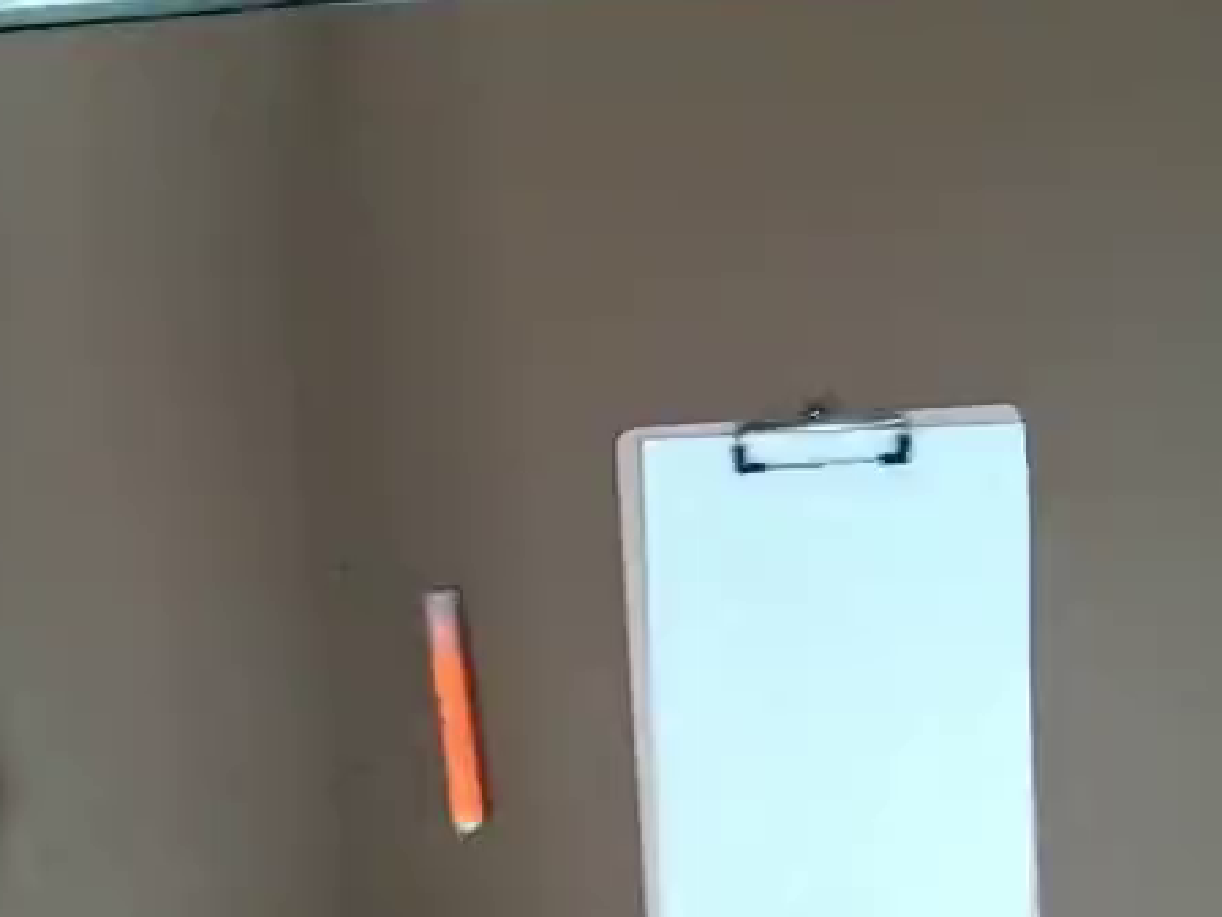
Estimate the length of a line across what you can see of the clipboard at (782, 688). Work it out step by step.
Actual span: about 22.2 cm
Edge pixels: (632, 698), (1028, 674)
Span in pixels = sqrt((1028 - 632)^2 + (698 - 674)^2) = 397 px
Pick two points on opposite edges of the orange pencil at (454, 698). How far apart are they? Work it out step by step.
Actual span: about 13.8 cm
Edge pixels: (441, 588), (471, 834)
Span in pixels = sqrt((471 - 441)^2 + (834 - 588)^2) = 248 px
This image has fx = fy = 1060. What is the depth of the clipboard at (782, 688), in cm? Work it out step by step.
Distance = focal length * actual span / span in pixels = 1060 * 22.2 / 397 = 59.3 cm
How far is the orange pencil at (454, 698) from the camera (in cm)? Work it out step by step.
Distance = focal length * actual span / span in pixels = 1060 * 13.8 / 248 = 59.0 cm
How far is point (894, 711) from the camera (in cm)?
58.8
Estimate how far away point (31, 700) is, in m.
0.584
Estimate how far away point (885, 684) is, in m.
0.587
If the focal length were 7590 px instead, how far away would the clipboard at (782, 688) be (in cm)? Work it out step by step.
Distance = focal length * actual span / span in pixels = 7590 * 22.2 / 397 = 424.4 cm
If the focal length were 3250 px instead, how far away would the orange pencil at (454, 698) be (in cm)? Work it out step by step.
Distance = focal length * actual span / span in pixels = 3250 * 13.8 / 248 = 180.8 cm
